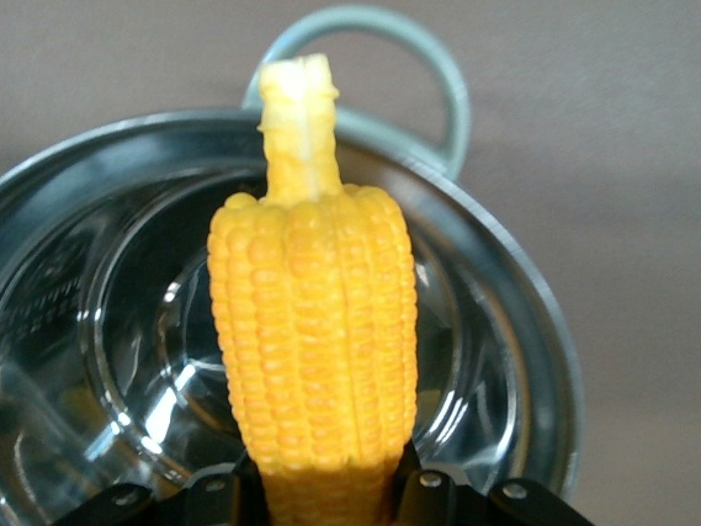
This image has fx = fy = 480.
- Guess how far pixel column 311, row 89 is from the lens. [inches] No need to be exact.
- Roughly 4 inches
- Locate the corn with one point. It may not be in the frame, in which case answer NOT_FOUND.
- column 312, row 347
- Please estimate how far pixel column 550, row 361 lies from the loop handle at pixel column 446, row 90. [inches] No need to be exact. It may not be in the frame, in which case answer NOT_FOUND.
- Roughly 7 inches
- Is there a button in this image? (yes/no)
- No
